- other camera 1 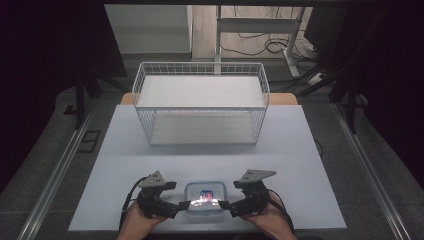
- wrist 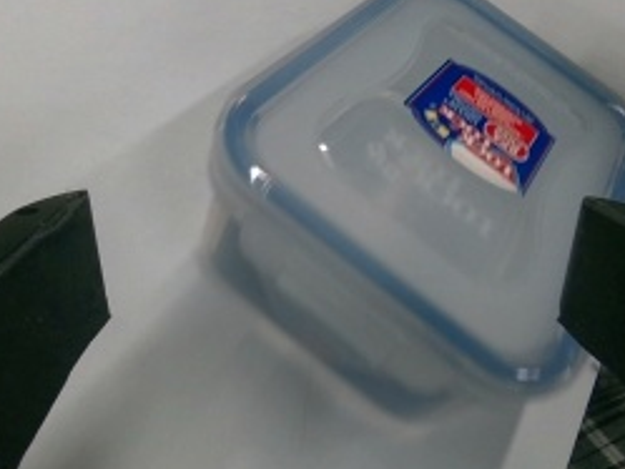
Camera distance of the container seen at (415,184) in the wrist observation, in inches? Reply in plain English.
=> 4.8 inches, roughly.
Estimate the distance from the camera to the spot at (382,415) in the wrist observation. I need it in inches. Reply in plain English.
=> It's 5.7 inches away.
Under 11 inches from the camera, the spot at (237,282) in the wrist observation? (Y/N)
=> Y.
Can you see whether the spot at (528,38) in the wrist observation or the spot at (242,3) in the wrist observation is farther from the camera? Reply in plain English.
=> Looks like the spot at (242,3) in the wrist observation.
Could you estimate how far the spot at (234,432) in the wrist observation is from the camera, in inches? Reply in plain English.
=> The depth is 5.1 inches.
